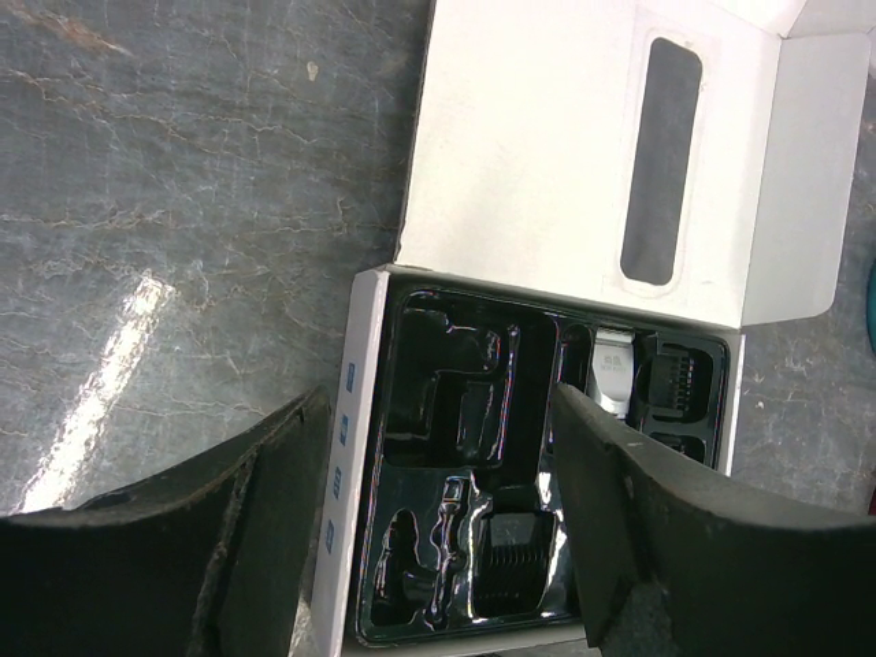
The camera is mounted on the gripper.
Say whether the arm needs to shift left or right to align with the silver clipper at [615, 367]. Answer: right
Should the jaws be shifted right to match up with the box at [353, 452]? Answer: no
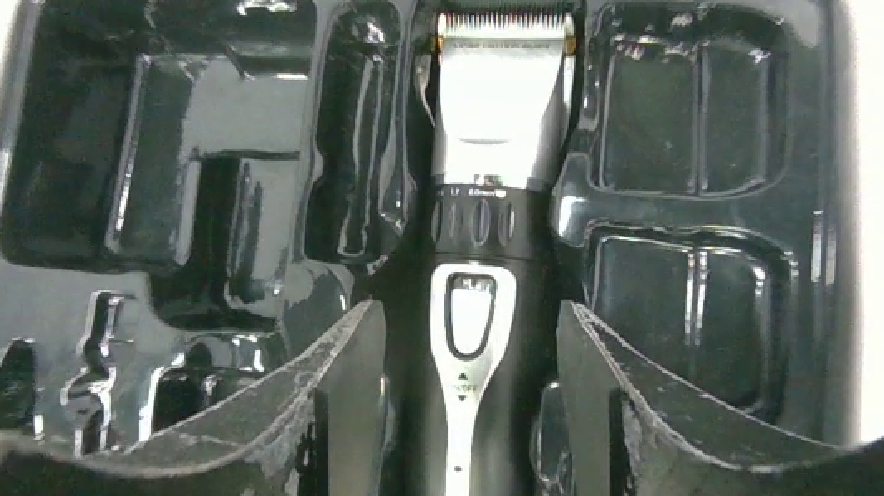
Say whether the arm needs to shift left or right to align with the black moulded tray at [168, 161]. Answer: left
